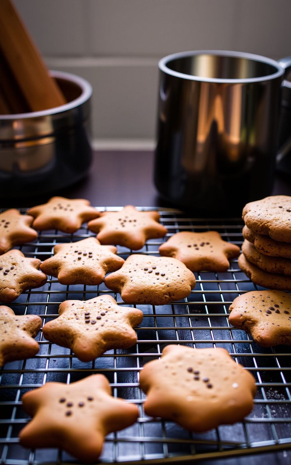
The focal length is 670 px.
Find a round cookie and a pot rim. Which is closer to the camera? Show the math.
Round cookie: at (197, 388), depth ≈ 39.0 cm
Pot rim: at (222, 53), depth ≈ 59.3 cm
Compare the depths: 39.0 < 59.3
Answer: round cookie
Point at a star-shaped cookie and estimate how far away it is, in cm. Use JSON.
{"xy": [75, 416], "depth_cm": 37.7}
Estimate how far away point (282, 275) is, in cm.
48.3
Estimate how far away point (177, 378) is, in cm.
39.7
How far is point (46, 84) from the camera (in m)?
0.589
